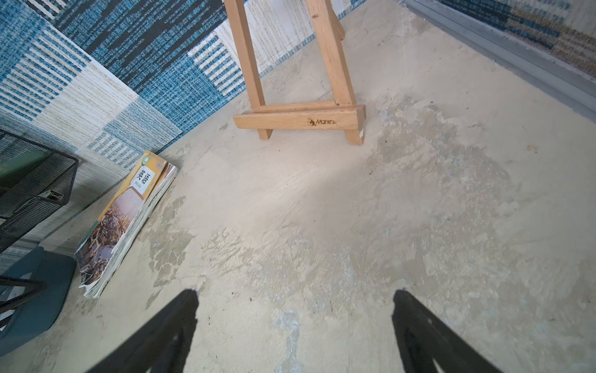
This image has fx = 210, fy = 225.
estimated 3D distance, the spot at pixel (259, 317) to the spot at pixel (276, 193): 5.6 in
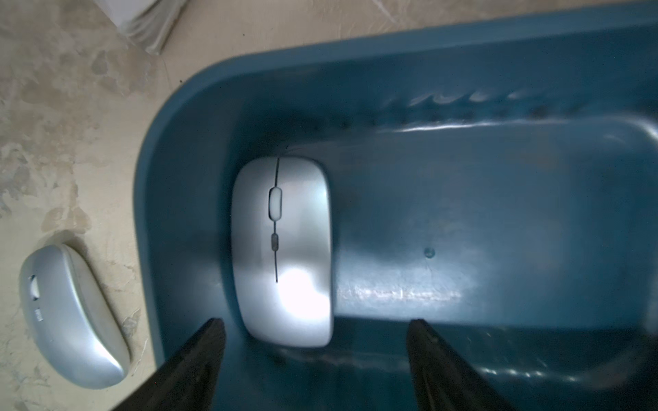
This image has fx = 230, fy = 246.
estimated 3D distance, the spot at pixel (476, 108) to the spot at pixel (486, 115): 0.4 in
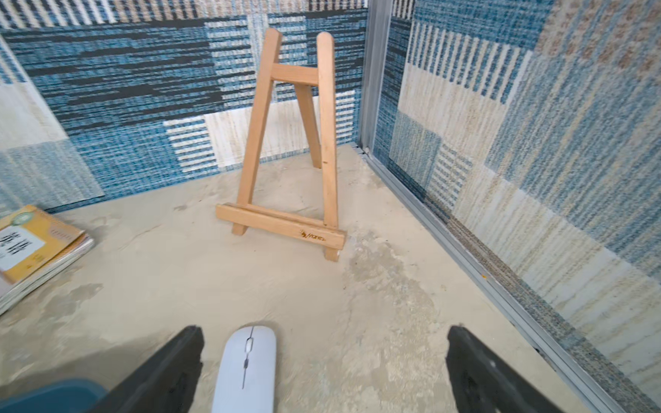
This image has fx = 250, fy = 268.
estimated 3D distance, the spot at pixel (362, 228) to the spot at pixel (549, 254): 9.7 in
